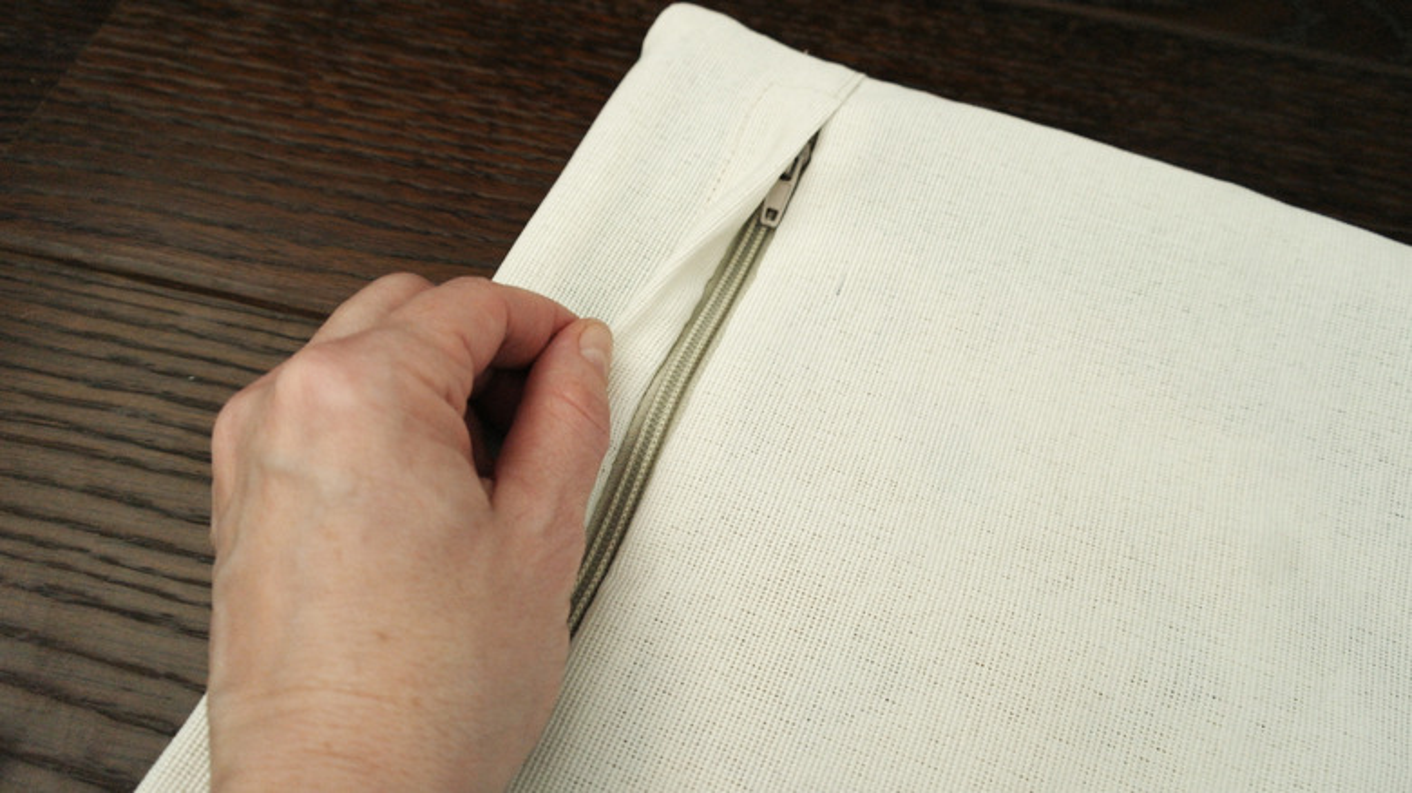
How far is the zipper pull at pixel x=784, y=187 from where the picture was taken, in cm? 30.6
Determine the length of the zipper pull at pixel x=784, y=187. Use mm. 29
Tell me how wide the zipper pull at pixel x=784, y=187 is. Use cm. 0.6
